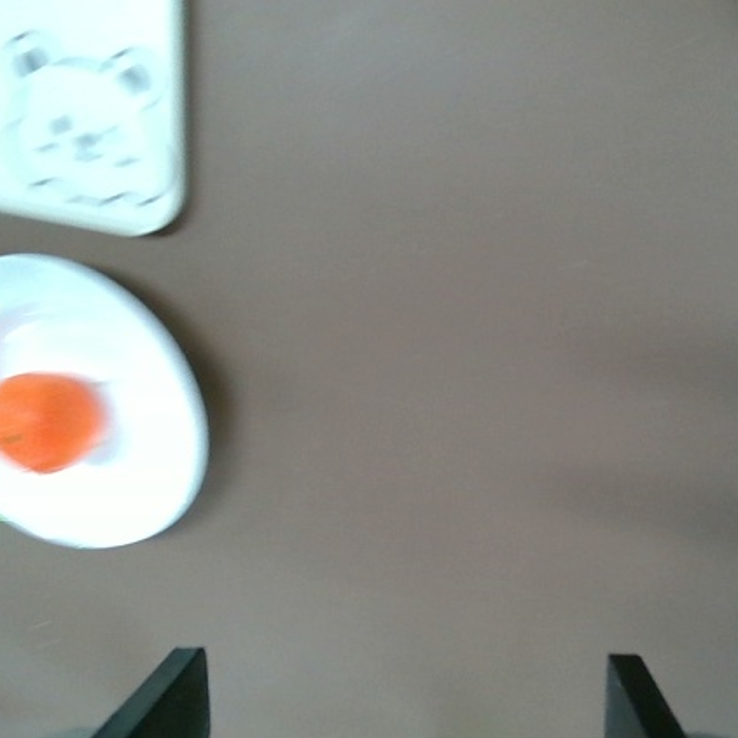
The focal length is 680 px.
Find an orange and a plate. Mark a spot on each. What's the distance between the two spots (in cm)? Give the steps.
Orange: at (46, 418), depth ≈ 47.7 cm
Plate: at (20, 313), depth ≈ 49.1 cm
Gap in the image plane ≈ 8.2 cm
Depth gap = 49.1 - 47.7 = 1.4 cm
Distance = √(gap in the image plane² + depth gap²) = √(8.2² + 1.4²) = 8.3 cm
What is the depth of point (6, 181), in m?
0.467
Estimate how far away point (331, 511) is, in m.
0.523
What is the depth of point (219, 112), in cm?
42.9
